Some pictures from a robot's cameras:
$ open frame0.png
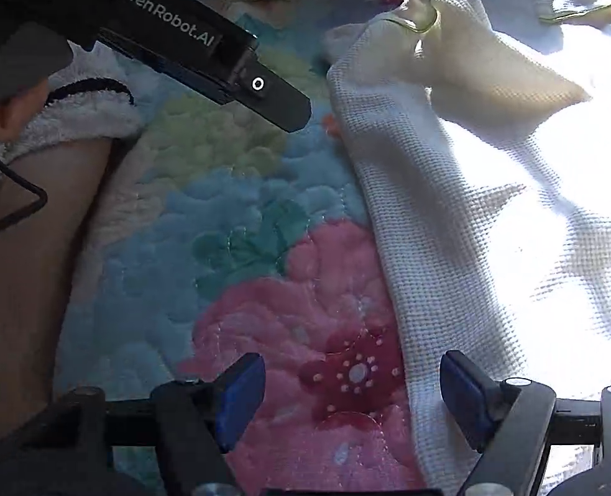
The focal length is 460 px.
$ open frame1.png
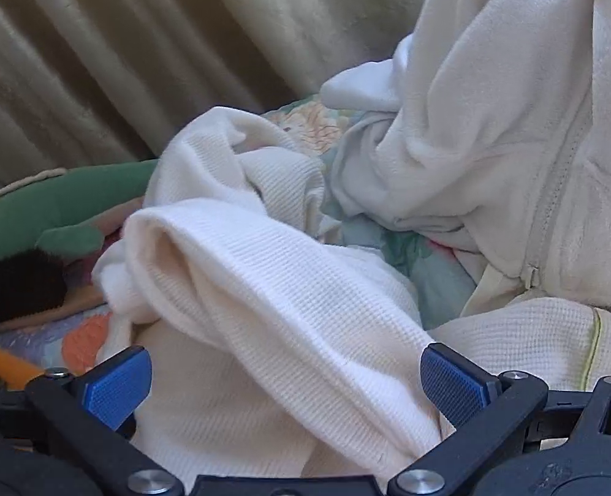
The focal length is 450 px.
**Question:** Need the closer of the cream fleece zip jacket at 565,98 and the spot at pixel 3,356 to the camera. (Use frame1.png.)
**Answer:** the cream fleece zip jacket at 565,98

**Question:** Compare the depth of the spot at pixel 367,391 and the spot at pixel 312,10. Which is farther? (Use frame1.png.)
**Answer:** the spot at pixel 312,10

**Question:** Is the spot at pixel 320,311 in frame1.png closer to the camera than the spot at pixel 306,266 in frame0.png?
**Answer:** yep

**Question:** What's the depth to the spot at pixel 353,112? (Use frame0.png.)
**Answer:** 28.9 centimetres

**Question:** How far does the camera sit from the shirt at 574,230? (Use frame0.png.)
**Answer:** 19.7 centimetres

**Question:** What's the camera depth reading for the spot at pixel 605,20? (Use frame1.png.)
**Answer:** 15.6 centimetres

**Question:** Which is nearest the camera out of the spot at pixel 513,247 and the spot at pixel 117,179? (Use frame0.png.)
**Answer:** the spot at pixel 513,247

